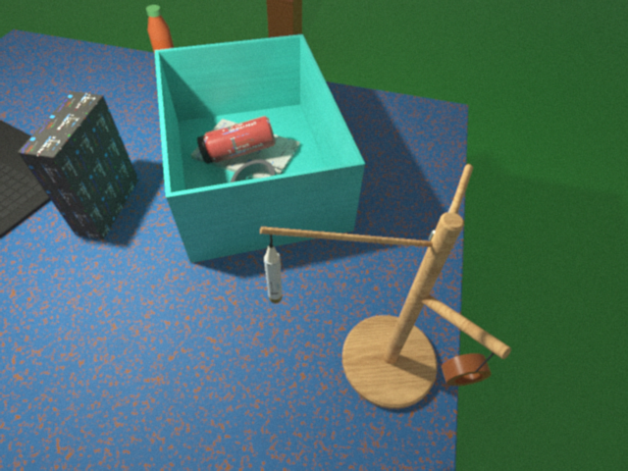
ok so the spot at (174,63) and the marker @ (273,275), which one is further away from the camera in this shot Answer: the spot at (174,63)
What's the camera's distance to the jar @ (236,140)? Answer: 82.8 cm
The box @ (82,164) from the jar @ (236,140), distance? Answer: 27.6 cm
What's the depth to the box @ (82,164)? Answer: 67.3 cm
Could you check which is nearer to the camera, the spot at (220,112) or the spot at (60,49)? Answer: the spot at (220,112)
